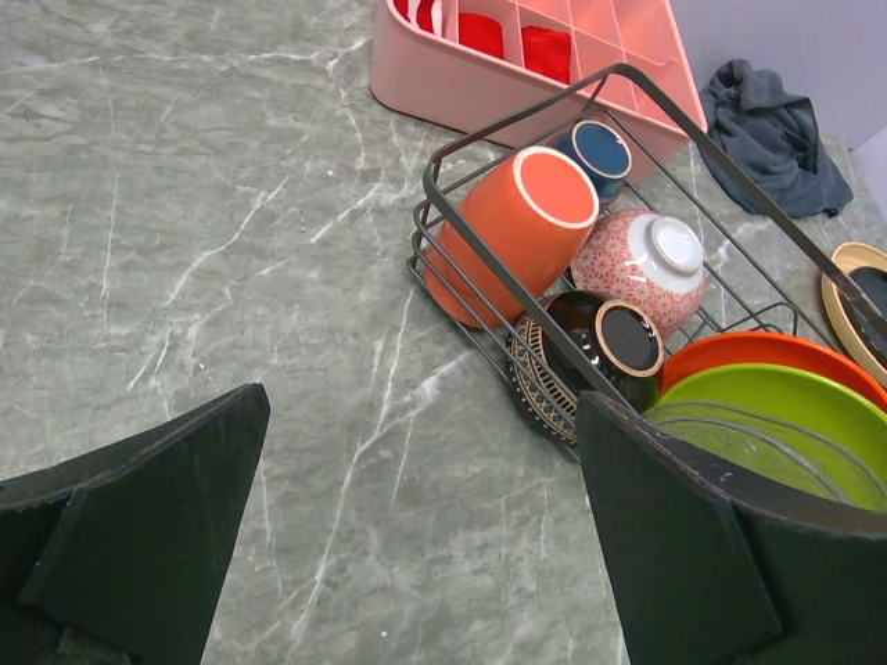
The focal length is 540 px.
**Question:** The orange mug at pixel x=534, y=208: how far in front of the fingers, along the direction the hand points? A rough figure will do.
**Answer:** ~16cm

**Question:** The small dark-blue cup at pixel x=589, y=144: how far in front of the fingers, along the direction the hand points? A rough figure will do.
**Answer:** ~26cm

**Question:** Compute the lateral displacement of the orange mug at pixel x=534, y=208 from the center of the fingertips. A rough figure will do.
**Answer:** Right by 5cm

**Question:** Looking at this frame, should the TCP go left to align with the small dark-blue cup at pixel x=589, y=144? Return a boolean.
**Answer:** False

